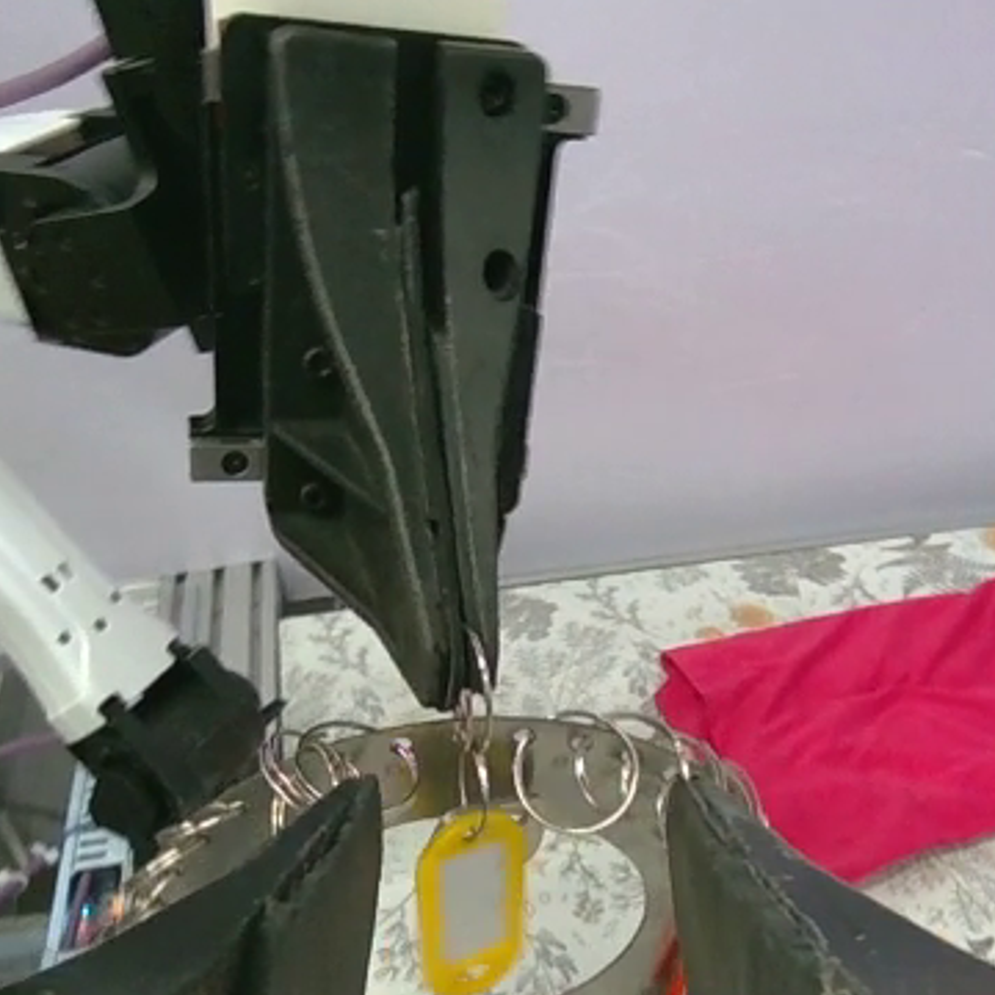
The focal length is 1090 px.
Question: With a tolerance of 0.9 inches, is the gripper pointed at the yellow tag at (476, 855)? Yes or no?
Answer: No.

